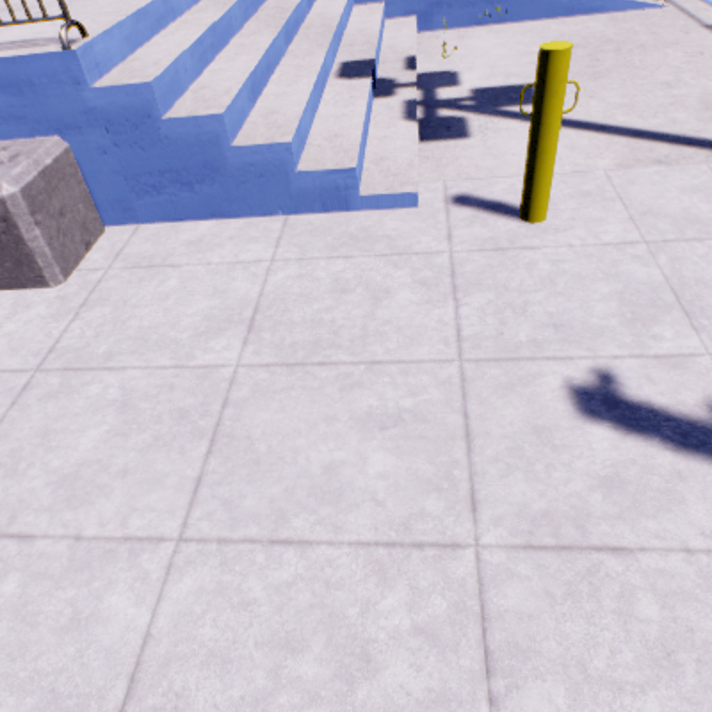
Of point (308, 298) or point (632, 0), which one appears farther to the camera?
point (632, 0)

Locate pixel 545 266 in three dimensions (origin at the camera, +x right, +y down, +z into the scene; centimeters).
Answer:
(133, -61, 411)

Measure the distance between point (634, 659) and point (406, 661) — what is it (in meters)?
0.84

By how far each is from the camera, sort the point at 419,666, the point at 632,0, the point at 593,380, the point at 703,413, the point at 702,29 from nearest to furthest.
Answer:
the point at 419,666, the point at 703,413, the point at 593,380, the point at 702,29, the point at 632,0

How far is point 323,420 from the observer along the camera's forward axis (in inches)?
123

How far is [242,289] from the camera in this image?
4.24 meters

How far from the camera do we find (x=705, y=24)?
340 inches

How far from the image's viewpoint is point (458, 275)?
4.12 m

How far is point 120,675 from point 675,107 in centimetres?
717

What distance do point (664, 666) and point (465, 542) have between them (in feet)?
2.77

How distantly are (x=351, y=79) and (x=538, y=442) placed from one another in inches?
208

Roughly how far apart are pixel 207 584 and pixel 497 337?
2200 millimetres

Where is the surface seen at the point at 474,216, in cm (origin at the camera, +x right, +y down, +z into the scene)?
(95, -111, 476)

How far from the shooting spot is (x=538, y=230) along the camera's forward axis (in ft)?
14.7

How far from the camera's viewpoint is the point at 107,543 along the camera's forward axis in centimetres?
263

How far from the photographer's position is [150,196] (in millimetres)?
5065

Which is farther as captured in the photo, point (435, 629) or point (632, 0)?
point (632, 0)

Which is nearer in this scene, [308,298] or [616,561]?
[616,561]

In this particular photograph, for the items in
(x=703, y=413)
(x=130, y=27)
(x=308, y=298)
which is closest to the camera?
(x=703, y=413)

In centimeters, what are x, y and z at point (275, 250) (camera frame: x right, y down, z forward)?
(-66, -83, 464)

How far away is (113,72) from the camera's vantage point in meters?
4.82

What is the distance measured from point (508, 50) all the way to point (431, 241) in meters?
5.64

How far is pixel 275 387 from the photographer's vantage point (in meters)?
3.38
